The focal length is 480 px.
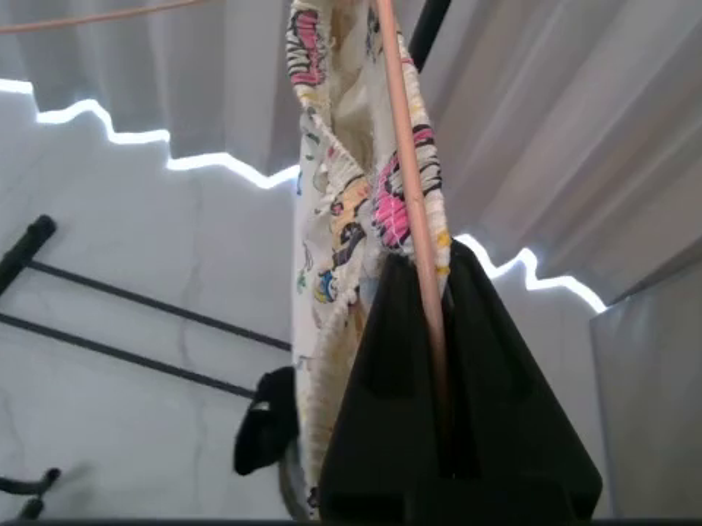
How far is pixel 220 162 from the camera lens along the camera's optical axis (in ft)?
4.778

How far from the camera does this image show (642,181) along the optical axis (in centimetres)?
112.2

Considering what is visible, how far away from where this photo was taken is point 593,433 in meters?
1.329

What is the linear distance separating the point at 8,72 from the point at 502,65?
131.9cm

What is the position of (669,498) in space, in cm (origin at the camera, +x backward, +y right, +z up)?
(-106.6, 75.2, -56.0)

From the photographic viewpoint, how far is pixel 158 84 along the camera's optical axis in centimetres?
130.0

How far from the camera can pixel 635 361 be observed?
51.38 inches

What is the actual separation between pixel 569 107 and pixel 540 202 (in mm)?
286

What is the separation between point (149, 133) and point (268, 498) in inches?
41.73

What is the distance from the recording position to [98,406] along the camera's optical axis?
1064mm

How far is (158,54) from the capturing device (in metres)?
1.222

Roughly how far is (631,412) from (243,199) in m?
1.257

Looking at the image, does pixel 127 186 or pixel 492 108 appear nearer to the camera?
pixel 492 108

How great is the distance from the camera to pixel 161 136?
4.747 ft

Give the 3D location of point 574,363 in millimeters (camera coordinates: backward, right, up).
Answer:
(-1425, 688, -309)

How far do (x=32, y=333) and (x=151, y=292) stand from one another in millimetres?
255

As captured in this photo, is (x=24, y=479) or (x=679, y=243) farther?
(x=679, y=243)

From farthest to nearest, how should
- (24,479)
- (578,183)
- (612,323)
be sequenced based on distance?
(612,323) → (578,183) → (24,479)

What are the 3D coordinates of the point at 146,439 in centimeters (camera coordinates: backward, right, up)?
(-105.2, -43.6, -37.8)

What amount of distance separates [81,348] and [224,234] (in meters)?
0.444

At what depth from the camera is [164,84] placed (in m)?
1.273

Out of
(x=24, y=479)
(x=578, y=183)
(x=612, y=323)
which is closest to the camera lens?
(x=24, y=479)
